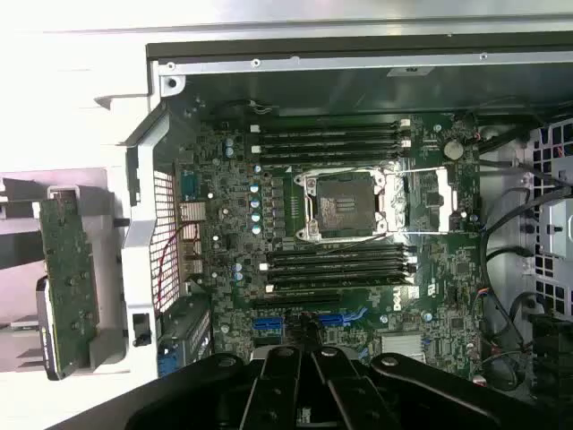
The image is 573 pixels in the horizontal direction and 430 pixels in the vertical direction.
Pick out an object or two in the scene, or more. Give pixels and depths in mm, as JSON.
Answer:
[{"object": "motherboard", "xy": [358, 234], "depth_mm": 360}, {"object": "gpu", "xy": [66, 273], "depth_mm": 311}]

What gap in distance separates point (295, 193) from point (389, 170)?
0.10m

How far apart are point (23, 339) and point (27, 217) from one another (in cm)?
13.0

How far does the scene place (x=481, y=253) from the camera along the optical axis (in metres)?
0.36

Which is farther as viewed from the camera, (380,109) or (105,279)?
(105,279)

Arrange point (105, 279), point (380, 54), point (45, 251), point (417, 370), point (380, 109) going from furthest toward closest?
point (105, 279) > point (380, 109) > point (45, 251) > point (380, 54) > point (417, 370)

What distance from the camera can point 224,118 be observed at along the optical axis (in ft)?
1.12

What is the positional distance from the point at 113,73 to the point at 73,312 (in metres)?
0.23

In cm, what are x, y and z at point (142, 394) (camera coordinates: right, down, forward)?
(-3.5, 4.3, 8.5)

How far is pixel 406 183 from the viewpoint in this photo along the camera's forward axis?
1.178 ft

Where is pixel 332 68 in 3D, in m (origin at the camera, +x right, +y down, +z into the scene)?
(0.028, -0.090, 0.209)

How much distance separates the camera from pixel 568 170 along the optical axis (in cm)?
32.9

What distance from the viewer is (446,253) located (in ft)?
1.20

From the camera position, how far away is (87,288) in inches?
13.49

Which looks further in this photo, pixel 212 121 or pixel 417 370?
pixel 212 121

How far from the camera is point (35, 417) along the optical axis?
0.38 metres

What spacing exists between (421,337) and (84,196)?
14.41 inches

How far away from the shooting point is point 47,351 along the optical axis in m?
0.30
